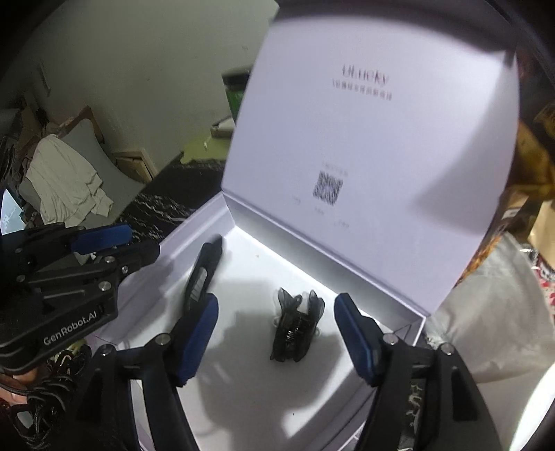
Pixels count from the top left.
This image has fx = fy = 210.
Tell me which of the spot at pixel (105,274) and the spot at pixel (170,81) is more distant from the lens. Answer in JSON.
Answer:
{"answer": "spot at pixel (170,81)"}
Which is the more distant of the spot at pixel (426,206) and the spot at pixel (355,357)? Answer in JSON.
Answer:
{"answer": "spot at pixel (426,206)"}
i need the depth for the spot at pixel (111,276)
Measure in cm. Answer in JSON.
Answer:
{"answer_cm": 9}
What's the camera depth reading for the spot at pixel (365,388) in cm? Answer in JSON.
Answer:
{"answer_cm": 13}
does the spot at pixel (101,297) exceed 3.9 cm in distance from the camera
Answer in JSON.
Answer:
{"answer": true}
